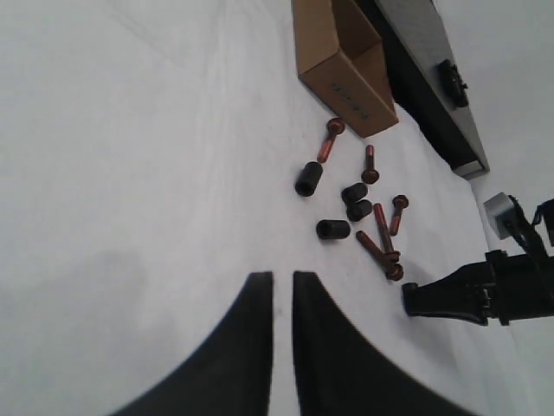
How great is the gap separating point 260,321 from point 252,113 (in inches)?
11.72

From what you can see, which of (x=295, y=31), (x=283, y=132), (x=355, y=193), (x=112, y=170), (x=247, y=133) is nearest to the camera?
(x=112, y=170)

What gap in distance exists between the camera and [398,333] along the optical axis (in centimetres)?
44.9

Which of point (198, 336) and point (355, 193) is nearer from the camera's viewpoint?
point (198, 336)

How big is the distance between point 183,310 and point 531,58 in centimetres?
118.2

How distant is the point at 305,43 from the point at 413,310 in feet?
1.055

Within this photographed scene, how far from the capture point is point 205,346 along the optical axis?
8.0cm

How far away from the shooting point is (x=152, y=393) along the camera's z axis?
6.4 centimetres

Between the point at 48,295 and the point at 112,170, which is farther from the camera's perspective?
the point at 112,170

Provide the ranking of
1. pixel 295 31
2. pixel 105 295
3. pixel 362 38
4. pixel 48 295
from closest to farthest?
pixel 48 295 → pixel 105 295 → pixel 295 31 → pixel 362 38

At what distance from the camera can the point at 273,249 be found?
32.7 centimetres

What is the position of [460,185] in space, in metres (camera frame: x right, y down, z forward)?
(0.406, -0.008, 0.956)

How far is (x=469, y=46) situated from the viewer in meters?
1.260

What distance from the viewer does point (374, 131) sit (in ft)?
1.839

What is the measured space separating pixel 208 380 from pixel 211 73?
30.3cm

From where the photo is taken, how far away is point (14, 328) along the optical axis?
0.173 m

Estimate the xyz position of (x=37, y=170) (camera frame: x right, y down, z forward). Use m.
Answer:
(-0.112, -0.009, 0.202)

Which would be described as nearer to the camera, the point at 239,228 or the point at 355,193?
the point at 239,228

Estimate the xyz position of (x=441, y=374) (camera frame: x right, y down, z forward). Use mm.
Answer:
(189, 214, 500)

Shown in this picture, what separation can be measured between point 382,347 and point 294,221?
0.514 ft

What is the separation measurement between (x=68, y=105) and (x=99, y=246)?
7.7 cm

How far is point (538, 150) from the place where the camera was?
3.218 ft

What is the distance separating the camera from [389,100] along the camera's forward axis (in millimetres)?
568
